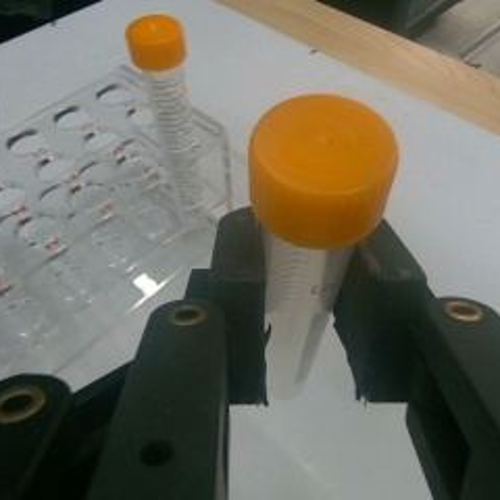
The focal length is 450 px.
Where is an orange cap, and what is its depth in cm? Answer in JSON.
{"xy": [155, 34], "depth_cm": 16.0}
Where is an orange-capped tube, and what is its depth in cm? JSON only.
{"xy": [323, 148], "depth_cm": 5.5}
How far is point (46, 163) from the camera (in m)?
0.198
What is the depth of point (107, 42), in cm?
38.1
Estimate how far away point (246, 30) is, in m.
0.394
